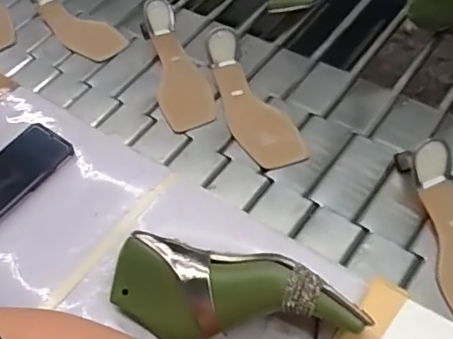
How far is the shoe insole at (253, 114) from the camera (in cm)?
68.9
